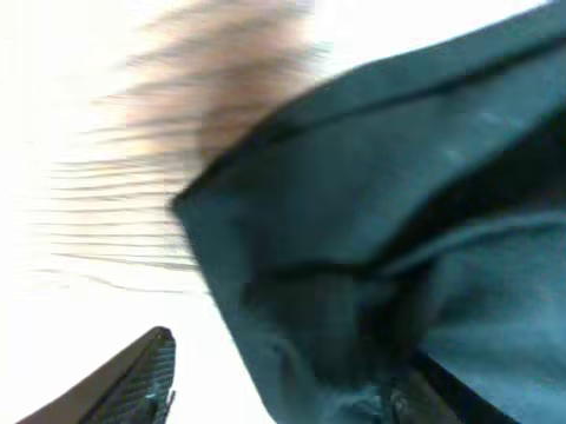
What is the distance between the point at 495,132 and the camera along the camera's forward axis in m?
0.117

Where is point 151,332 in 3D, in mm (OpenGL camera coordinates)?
(-30, -28, -87)

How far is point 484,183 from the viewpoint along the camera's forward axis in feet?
0.403

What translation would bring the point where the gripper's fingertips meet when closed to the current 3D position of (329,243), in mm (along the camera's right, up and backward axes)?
(19, 23, -40)

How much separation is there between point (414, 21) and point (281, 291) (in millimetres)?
99

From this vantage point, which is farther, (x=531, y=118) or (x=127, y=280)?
(x=127, y=280)

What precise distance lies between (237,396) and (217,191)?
0.330 feet

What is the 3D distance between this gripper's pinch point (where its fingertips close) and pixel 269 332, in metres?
0.057

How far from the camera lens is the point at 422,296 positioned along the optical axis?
132 mm

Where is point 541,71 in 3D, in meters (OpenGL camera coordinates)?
(0.074, 0.040, -0.110)

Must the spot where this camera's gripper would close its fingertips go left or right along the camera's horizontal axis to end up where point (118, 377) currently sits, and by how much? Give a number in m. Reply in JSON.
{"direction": "left", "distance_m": 0.026}

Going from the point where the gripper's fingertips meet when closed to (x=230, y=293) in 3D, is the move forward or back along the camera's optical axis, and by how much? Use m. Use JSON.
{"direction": "forward", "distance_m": 0.056}

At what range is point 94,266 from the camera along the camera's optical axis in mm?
155

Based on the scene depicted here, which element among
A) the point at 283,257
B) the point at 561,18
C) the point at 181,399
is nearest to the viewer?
the point at 561,18

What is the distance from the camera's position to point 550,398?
0.147m

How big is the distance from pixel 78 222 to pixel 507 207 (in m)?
0.154

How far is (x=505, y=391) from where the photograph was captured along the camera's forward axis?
0.480 ft

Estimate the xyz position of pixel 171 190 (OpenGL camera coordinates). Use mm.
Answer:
(-41, 8, -139)

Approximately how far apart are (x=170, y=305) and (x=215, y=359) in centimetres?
3.3

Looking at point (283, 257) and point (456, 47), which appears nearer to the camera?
point (456, 47)

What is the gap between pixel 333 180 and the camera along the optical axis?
12.9cm

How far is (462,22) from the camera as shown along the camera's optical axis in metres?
0.110

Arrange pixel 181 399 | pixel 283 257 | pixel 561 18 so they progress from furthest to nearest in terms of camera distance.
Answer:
pixel 181 399, pixel 283 257, pixel 561 18

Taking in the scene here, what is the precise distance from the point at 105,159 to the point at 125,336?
0.266ft

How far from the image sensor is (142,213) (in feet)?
0.471

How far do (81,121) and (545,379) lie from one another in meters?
0.193
